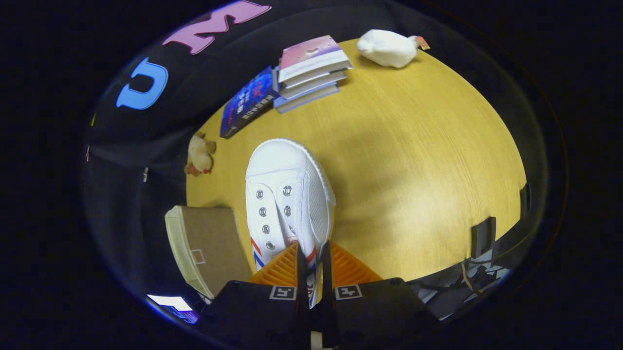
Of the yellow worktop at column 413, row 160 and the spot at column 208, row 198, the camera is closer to the yellow worktop at column 413, row 160.
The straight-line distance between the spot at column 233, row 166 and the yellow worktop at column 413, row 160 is 46.4 centimeters.
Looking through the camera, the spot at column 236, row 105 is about 41.6 centimeters away.
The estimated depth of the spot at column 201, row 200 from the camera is 51.8 centimeters.
